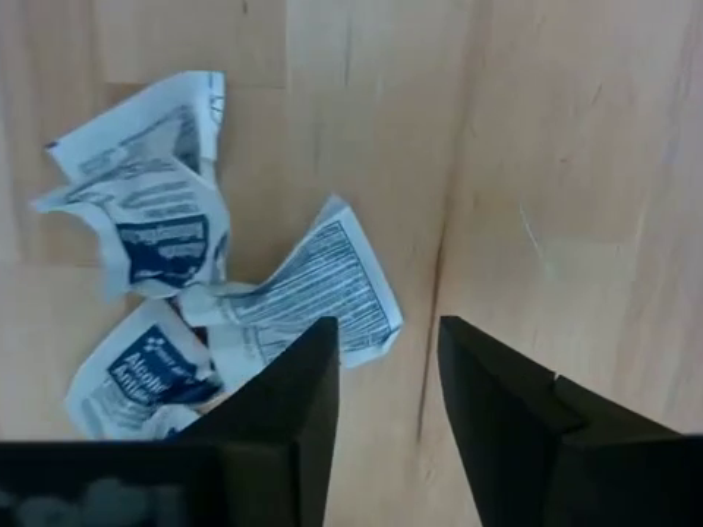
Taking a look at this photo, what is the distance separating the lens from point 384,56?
0.354 ft

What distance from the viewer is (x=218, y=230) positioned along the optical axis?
11.2 cm

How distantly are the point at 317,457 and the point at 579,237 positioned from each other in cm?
8.5

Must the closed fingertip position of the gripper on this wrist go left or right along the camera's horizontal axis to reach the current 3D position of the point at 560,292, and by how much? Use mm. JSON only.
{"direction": "right", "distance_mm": 43}

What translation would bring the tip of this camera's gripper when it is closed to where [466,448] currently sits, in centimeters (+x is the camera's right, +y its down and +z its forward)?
(1.0, 1.7, -2.1)

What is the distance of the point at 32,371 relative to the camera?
138mm

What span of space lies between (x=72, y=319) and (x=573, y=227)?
5.35 inches

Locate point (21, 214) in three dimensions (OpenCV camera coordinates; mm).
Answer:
(-87, -13, 124)

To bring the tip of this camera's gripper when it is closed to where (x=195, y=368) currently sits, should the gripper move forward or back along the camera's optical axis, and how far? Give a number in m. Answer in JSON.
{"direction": "forward", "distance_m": 0.018}

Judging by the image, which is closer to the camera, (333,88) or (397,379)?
(333,88)

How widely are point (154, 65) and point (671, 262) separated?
0.445 ft

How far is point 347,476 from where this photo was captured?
0.143 metres

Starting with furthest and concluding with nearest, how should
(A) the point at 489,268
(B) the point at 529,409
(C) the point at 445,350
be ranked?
(A) the point at 489,268 → (C) the point at 445,350 → (B) the point at 529,409

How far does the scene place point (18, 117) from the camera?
0.383 ft

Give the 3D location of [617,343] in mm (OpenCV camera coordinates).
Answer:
(71, 21, 126)

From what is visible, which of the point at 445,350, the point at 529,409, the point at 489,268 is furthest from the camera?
the point at 489,268

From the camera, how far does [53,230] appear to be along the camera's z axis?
0.410ft

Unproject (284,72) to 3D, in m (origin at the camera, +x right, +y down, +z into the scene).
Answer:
(-0.015, -0.044, 0.110)

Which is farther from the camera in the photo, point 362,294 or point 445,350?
point 362,294

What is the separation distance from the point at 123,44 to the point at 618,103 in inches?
4.55

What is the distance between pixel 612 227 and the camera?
0.117 metres

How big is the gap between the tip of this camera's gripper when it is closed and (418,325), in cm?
1.9

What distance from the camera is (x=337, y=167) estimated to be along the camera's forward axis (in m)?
0.116

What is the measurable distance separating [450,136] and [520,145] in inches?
0.66

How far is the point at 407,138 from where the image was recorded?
4.45 inches

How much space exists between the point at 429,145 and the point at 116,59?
7.7 centimetres
